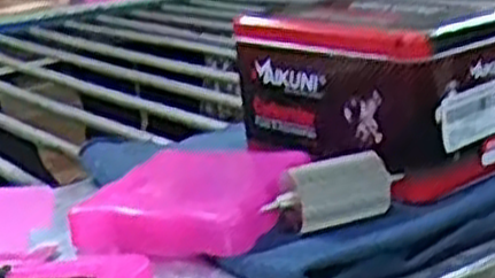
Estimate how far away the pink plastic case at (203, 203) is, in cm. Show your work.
Opposite edges: (68, 212), (279, 212)
True size: about 11.8 cm
Size in the image = 279 - 68 = 211 px
Focal length: about 910 px
Depth = focal length * true size / size in the image = 910 * 11.8 / 211 = 50.9 cm
